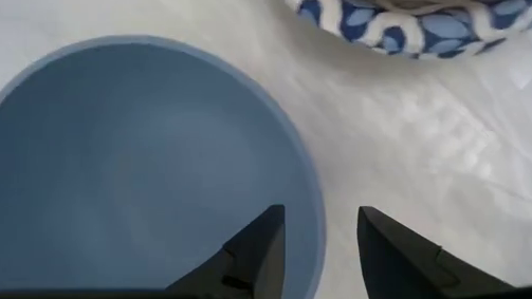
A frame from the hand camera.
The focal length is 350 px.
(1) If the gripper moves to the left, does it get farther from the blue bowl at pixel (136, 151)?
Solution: nope
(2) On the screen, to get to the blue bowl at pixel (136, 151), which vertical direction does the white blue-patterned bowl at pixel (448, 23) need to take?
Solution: down
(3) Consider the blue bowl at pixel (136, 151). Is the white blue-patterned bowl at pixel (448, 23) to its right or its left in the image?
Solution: right
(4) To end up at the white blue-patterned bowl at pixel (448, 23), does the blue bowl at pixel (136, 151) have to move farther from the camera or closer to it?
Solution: closer
